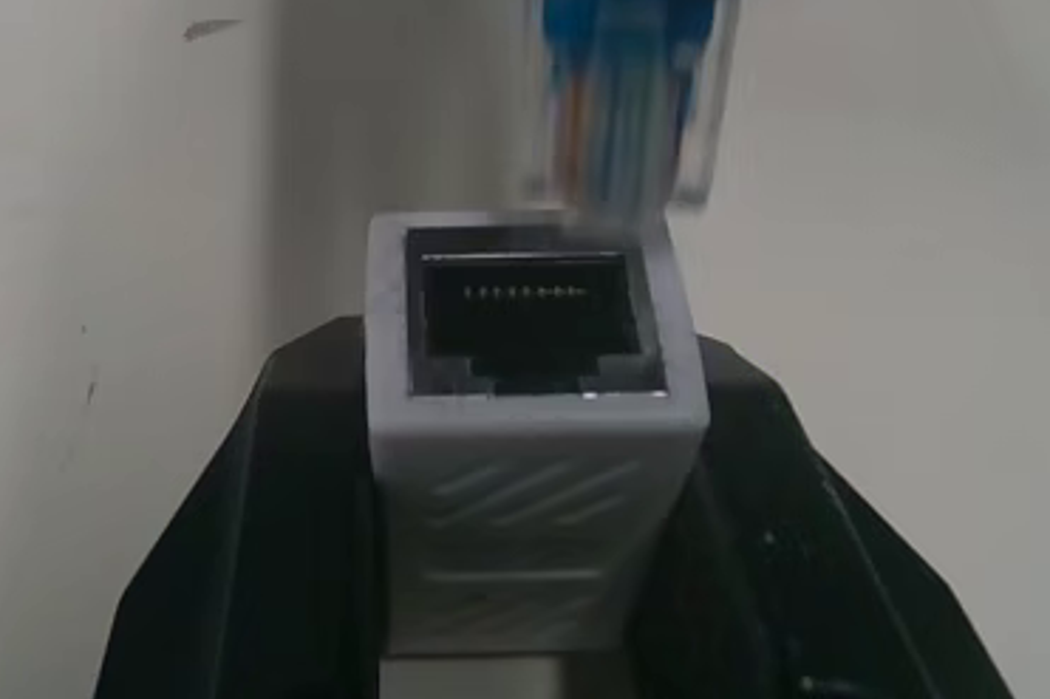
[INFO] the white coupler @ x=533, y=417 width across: 2.0 centimetres
